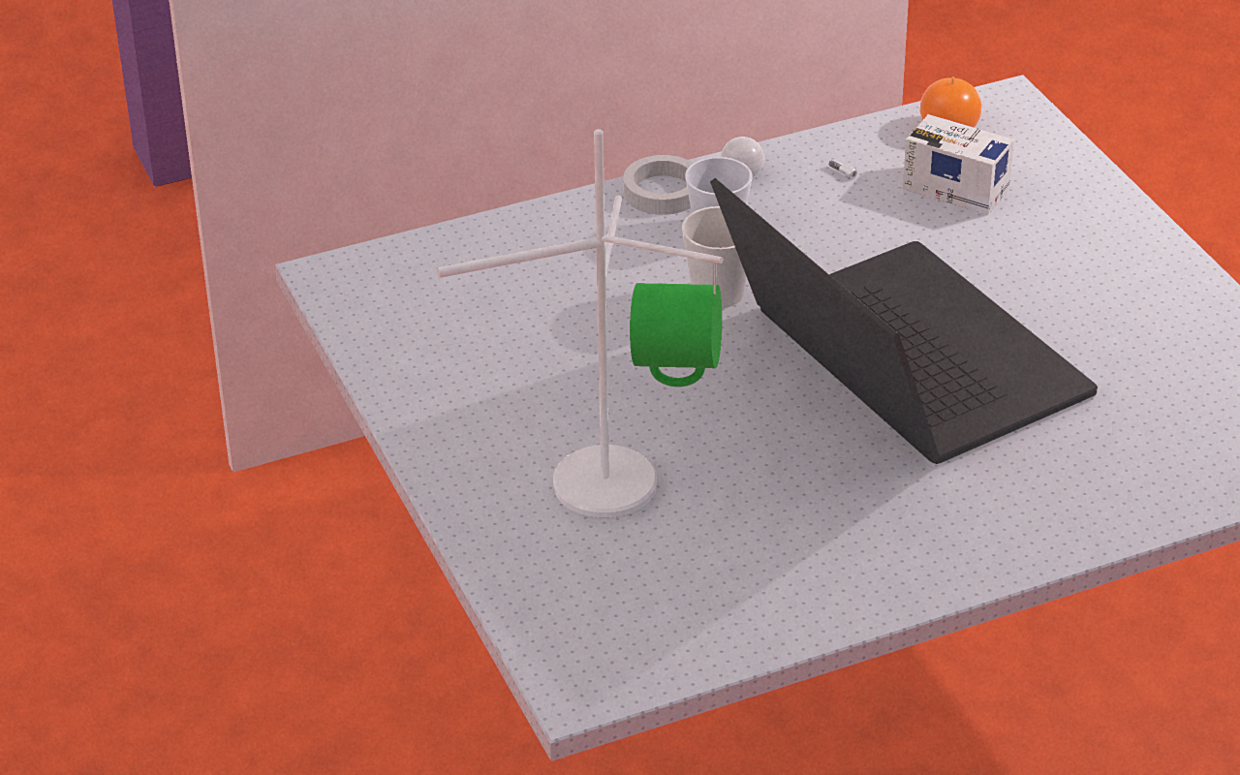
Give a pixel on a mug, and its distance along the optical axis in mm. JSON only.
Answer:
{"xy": [675, 328], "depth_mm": 2873}

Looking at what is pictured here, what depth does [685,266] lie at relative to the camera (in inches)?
137.52

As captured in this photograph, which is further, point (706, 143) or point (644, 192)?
point (706, 143)

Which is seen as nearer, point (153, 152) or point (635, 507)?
point (635, 507)

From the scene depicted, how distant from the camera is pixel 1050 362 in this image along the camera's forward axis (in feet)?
10.87

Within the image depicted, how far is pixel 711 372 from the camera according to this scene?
3.33 m

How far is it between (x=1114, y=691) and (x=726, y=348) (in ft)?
2.65

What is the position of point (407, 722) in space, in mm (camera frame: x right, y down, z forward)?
(-285, 448, 3724)

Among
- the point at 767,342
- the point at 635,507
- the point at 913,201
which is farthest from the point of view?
the point at 913,201

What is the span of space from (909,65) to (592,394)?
1.89m

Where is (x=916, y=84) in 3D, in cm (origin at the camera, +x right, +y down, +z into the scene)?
(52.8, -53.8, 495.0)

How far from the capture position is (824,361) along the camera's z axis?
10.872 feet

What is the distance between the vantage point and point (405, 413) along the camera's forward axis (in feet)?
10.73

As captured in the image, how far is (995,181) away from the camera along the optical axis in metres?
3.56

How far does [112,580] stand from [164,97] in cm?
101.5

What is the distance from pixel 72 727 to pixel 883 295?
123.7 cm

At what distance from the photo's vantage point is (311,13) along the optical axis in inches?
146.81

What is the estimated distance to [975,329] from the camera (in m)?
3.36
